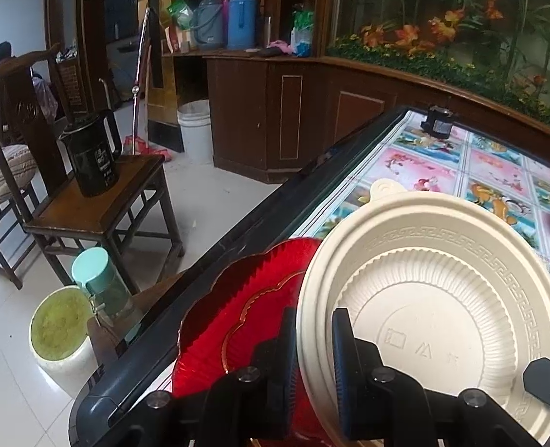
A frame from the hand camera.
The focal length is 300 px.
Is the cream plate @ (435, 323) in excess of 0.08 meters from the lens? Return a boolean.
True
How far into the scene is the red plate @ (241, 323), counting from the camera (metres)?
0.192 meters
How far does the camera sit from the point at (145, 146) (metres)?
2.045 meters
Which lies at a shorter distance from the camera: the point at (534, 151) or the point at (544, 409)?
The point at (544, 409)
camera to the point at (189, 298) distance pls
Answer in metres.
0.244 meters
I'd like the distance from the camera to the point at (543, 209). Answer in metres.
0.347 meters
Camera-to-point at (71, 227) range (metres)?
0.720 meters
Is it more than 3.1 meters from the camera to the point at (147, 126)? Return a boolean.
False
